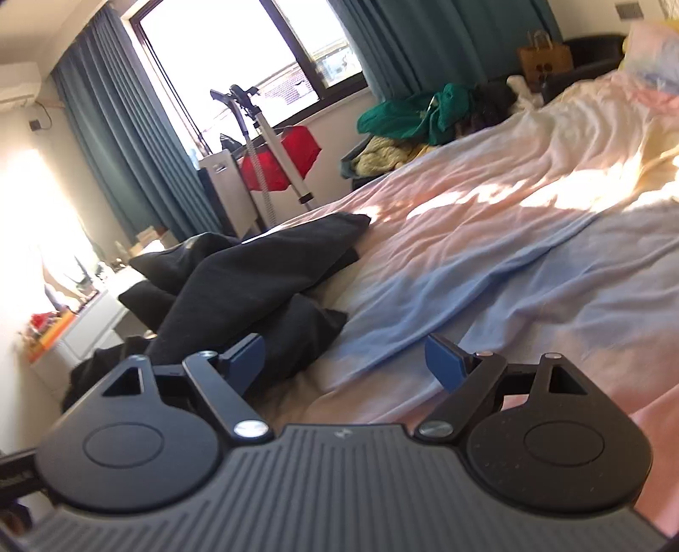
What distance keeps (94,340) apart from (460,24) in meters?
2.377

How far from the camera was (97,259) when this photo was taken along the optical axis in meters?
1.505

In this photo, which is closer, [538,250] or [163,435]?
[163,435]

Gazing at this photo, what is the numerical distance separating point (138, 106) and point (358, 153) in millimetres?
1431

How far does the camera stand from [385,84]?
147.7 centimetres

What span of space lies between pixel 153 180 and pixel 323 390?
6.544 feet

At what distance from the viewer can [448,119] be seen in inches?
47.38

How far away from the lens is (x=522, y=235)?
331 millimetres

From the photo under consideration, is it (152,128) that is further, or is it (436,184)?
(152,128)

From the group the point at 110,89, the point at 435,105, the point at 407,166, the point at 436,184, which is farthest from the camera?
the point at 110,89

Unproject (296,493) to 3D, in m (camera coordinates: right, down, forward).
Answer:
(-0.008, 0.037, 0.041)

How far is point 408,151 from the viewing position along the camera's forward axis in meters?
1.448

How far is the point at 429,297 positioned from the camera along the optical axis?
1.047 ft

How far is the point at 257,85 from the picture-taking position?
1726 mm

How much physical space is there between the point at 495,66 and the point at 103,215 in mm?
2649

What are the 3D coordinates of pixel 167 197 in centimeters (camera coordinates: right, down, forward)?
(-115.1, -43.3, 179.0)

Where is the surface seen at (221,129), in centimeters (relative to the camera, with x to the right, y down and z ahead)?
(-83.5, -90.2, 188.1)

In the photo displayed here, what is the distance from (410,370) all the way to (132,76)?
7.279 feet

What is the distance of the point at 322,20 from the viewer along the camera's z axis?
4.859ft

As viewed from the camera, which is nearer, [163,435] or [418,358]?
[163,435]

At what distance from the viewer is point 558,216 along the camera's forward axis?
32.1 centimetres

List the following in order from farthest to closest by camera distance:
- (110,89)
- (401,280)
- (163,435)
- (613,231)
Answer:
(110,89) > (401,280) > (613,231) > (163,435)

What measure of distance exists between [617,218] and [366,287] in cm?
32.4
